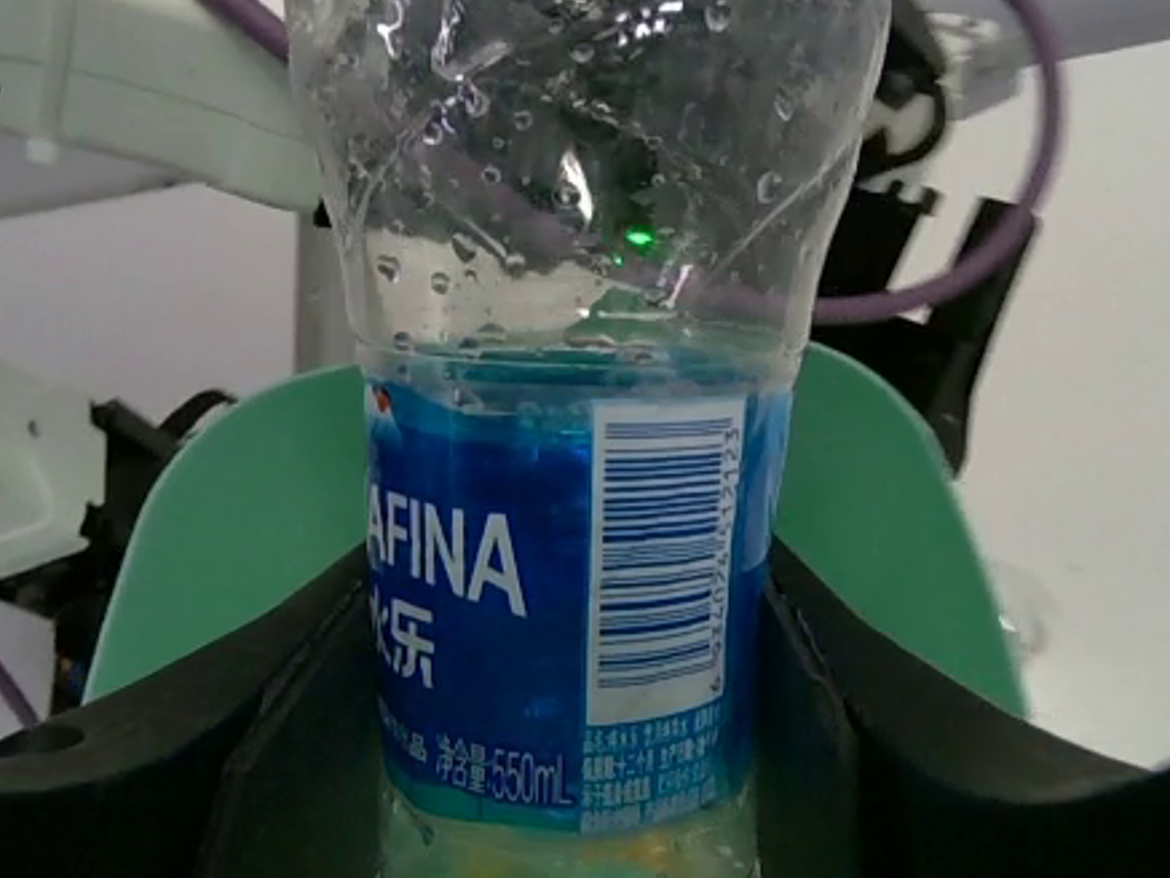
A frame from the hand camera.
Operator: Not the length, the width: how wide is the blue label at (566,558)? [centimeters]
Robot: Approx. 4 cm.
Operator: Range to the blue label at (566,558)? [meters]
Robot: Approx. 0.10 m.
